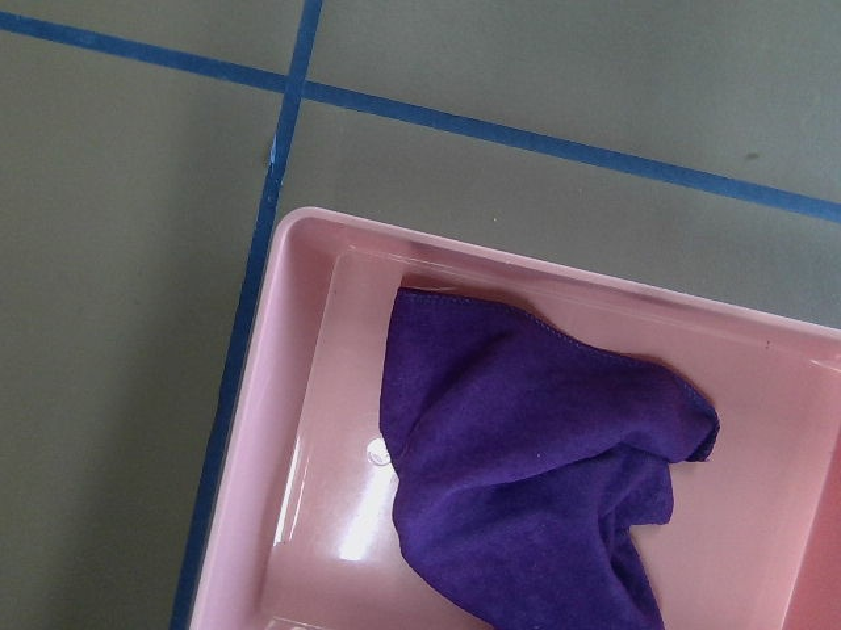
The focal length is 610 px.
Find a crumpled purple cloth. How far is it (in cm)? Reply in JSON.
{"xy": [527, 446], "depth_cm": 30.8}
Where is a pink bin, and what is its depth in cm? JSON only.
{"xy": [316, 394], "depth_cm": 35.3}
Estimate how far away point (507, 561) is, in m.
0.319
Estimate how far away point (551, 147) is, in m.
0.348
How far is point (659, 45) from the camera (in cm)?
34.4
